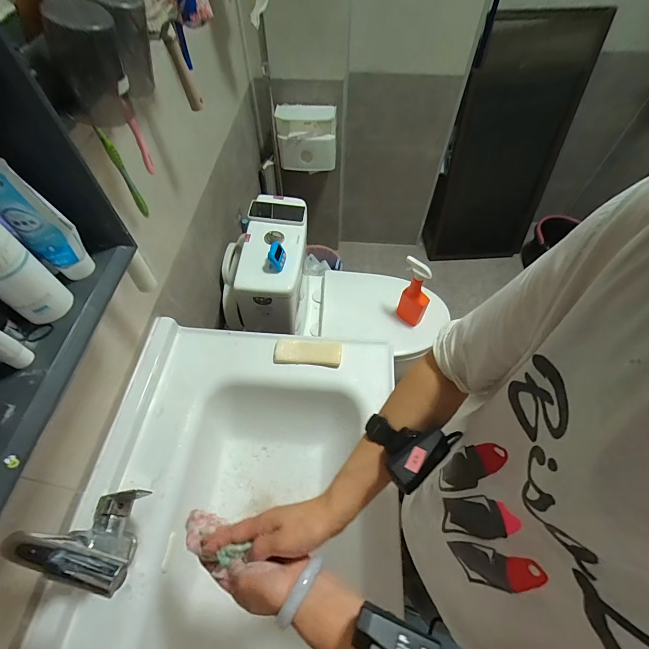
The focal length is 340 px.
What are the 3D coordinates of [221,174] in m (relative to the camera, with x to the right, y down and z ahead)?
(-0.314, -0.455, 1.045)

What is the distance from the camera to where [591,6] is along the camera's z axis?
1702 mm

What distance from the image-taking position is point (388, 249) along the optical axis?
6.621 feet

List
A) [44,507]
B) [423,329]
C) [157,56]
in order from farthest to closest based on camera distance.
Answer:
[423,329]
[157,56]
[44,507]

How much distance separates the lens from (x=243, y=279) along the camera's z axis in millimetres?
852

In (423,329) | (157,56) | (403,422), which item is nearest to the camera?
(403,422)

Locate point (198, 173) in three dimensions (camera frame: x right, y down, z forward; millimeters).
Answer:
(-313, -375, 855)

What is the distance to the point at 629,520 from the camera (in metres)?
0.200

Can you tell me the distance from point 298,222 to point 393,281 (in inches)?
18.70

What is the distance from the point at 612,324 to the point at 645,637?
17.2cm

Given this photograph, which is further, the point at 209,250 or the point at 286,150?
the point at 286,150

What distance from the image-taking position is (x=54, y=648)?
0.456 metres

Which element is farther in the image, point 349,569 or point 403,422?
point 349,569

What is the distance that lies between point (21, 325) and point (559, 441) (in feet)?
1.634

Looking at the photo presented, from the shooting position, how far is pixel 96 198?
1.225 feet

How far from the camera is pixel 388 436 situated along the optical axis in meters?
0.378

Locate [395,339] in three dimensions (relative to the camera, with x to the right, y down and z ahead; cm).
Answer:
(24.7, 5.1, 119.2)

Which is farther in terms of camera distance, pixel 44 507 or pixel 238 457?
pixel 238 457

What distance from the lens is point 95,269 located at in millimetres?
405

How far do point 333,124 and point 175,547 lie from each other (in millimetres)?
1341

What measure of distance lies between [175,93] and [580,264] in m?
0.780

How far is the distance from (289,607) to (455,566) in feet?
0.613

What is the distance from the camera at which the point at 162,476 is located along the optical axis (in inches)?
23.36
